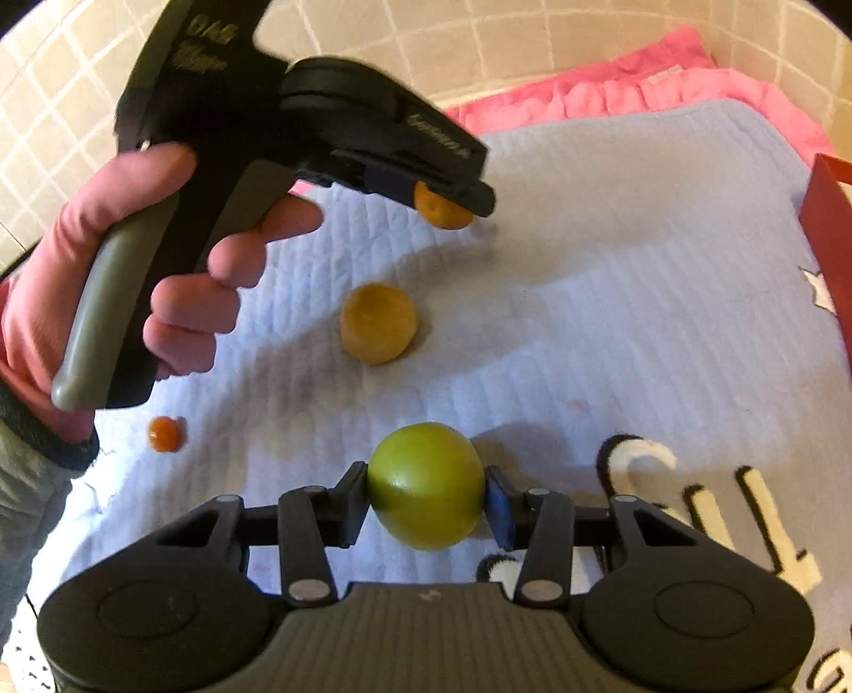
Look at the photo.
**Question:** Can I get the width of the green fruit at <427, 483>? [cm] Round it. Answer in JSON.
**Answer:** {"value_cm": 4}

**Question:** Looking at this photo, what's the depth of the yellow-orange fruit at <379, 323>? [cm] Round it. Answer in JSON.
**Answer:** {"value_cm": 21}

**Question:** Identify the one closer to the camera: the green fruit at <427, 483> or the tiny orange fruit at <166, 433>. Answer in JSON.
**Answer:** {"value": "green fruit"}

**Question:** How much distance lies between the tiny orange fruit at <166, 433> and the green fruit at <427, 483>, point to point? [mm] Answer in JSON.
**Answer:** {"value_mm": 224}

